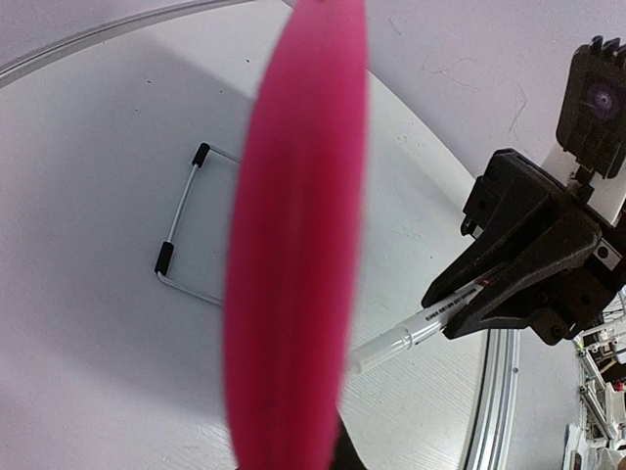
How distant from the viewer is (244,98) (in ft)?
1.353

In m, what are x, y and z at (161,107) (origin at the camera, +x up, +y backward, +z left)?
(0.137, -0.335, 0.161)

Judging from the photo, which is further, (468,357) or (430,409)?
(468,357)

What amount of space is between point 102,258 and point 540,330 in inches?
12.03

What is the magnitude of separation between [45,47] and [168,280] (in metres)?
0.338

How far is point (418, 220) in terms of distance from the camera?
0.495 m

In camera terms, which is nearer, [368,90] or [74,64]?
[74,64]

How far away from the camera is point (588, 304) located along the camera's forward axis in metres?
0.126

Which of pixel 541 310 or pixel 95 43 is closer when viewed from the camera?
pixel 541 310

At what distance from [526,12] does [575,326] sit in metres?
0.663

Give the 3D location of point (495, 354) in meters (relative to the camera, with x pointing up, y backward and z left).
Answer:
(-0.199, -0.443, -0.302)

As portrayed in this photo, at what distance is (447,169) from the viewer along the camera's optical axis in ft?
2.123

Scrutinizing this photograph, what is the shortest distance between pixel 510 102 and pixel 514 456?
68.9 cm

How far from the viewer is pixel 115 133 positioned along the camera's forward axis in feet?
0.947

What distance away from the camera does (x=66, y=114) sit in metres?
0.265

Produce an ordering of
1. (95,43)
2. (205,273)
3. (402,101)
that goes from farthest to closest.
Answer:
(402,101) > (95,43) > (205,273)

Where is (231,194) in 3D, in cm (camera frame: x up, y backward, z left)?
(3.5, -33.3, 7.5)

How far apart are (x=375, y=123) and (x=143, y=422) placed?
549 millimetres

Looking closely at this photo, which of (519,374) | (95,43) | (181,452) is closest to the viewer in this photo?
(181,452)

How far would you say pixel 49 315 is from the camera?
0.630 feet

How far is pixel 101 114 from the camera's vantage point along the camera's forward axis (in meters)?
0.288

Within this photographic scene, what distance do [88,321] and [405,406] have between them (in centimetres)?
32.3

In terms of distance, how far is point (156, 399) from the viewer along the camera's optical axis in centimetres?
21.0
